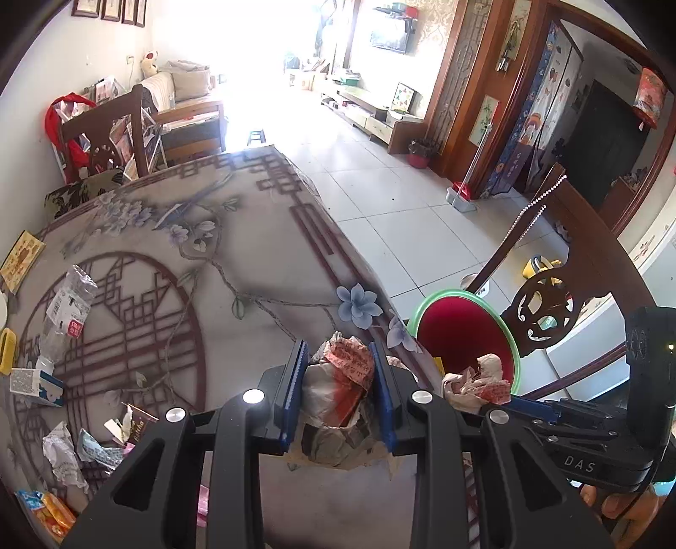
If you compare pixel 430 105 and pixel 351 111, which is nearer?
pixel 430 105

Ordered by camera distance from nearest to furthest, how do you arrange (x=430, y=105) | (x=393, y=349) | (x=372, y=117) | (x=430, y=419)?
(x=430, y=419) < (x=393, y=349) < (x=430, y=105) < (x=372, y=117)

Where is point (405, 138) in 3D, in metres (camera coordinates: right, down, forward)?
(0.665, -1.433, 2.205)

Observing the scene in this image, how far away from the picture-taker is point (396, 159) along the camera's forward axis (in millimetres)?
2243

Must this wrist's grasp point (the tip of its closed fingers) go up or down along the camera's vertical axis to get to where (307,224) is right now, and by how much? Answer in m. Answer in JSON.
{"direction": "up", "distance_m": 0.130}

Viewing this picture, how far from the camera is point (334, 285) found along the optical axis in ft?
1.109

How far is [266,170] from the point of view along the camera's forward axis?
0.486 metres

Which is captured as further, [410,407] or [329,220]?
[329,220]

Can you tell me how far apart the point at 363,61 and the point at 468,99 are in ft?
6.256

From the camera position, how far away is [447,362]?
1.669 ft

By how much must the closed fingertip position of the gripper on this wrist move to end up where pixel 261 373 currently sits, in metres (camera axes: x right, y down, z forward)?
(-0.081, 0.060, 0.126)

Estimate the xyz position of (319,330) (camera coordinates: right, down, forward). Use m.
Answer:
(-0.022, 0.053, 0.296)

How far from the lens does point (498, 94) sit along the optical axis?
132.7cm

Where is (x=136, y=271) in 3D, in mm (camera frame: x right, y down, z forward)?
(-300, -19, 302)

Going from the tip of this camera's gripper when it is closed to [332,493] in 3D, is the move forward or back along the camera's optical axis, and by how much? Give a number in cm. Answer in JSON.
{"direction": "forward", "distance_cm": 6.1}

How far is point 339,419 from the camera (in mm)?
91

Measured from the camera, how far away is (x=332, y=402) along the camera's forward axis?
0.305ft

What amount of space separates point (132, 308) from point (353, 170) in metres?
2.002

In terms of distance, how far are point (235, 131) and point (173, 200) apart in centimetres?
247.2

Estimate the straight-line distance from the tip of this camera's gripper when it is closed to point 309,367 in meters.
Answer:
0.028

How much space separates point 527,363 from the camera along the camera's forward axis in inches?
44.35

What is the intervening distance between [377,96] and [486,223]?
82.50 inches

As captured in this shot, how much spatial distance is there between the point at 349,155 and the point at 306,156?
0.398 m

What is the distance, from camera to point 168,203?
15.62 inches

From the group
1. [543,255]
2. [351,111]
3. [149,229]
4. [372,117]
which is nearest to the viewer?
[149,229]

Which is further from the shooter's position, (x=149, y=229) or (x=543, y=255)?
(x=543, y=255)

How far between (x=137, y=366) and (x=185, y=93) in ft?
10.876
